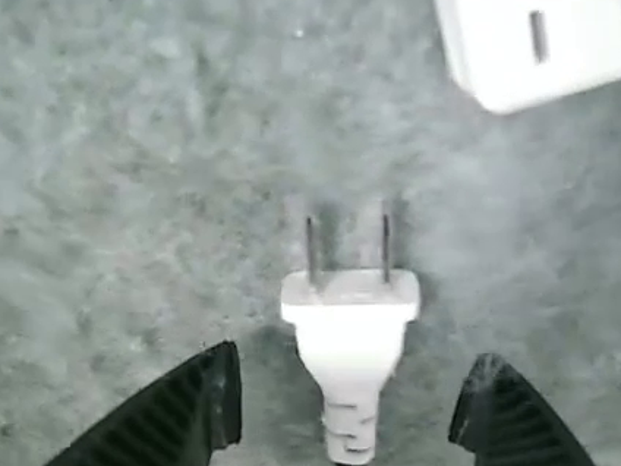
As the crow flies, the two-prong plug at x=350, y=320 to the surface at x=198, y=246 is 0.031 m.
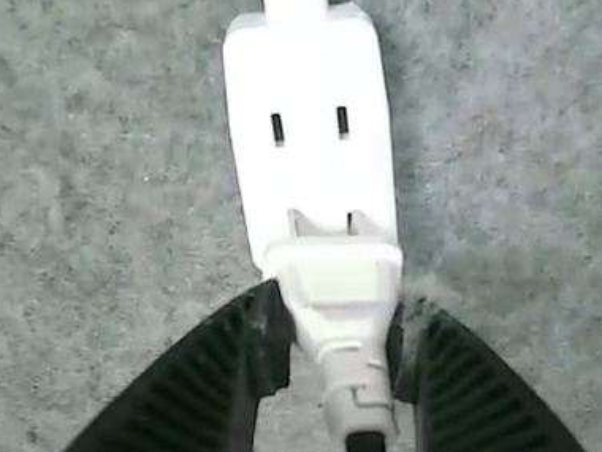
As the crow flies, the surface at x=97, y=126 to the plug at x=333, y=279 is 0.064 m.
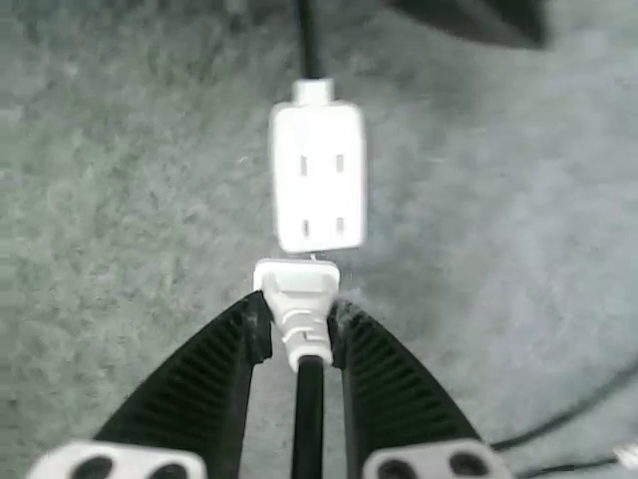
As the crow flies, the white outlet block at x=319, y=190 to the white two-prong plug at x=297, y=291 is 0.044 m.
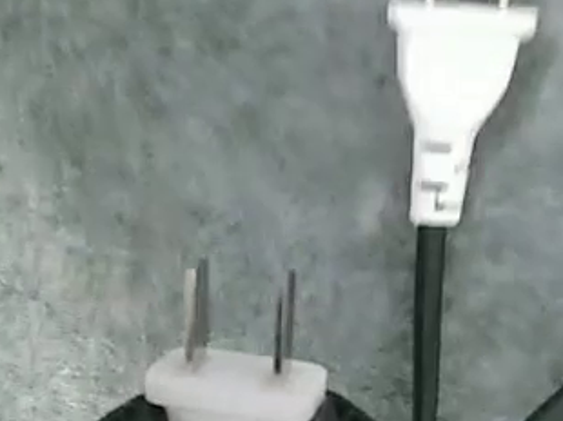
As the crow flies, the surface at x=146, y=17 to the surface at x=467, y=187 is 0.073 m.
